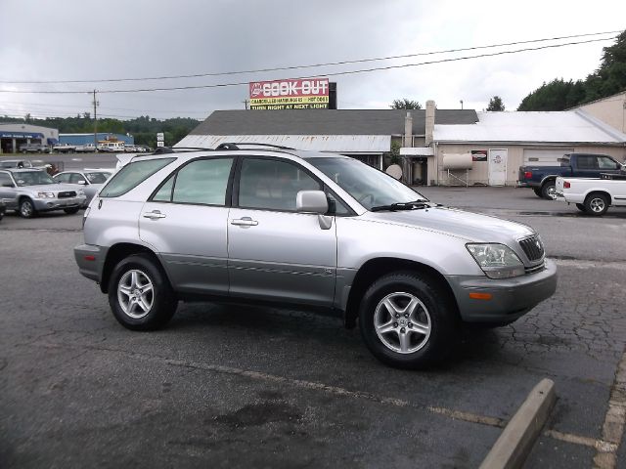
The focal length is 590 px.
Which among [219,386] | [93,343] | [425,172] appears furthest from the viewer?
[425,172]

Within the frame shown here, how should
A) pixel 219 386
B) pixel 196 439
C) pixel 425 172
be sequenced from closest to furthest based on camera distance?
pixel 196 439
pixel 219 386
pixel 425 172

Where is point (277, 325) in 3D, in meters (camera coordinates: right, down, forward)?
(-0.37, 0.95, 6.18)

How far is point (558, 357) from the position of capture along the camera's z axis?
5.12 meters

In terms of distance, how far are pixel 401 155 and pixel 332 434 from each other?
124 feet

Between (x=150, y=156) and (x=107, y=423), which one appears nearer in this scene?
(x=107, y=423)

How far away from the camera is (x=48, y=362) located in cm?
504

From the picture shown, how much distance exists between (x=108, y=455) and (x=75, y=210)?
1931cm

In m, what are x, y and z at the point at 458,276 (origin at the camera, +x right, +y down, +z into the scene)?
(1.11, 0.32, 4.51)

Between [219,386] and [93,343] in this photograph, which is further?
[93,343]

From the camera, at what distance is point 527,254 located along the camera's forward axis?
4.83 meters

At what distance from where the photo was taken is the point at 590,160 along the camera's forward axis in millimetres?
25156

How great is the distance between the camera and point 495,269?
4.53 meters

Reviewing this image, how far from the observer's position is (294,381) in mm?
4547

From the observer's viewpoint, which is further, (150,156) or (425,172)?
(425,172)

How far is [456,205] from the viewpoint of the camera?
75.3 ft

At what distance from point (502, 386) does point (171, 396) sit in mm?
2445

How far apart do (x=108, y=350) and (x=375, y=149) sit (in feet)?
123

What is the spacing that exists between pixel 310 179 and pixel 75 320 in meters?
3.17

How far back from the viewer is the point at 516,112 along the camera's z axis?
4556 cm

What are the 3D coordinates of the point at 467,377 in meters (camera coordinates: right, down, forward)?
(1.21, 1.12, 4.64)

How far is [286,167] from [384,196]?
0.96 metres

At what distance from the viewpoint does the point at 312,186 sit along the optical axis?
208 inches
